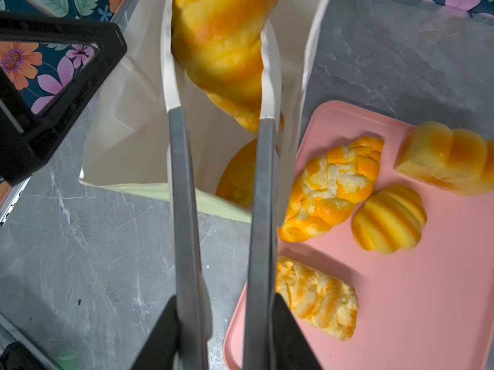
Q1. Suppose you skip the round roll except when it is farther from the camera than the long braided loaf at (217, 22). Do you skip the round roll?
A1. No.

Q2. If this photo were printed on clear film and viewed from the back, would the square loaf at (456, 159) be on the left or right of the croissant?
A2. Left.

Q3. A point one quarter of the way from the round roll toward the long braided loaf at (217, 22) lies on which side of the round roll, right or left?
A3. Left.

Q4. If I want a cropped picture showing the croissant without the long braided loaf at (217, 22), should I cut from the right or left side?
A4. Left.

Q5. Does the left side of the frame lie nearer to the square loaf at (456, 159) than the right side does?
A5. No.

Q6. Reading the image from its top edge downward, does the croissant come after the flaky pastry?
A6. No.

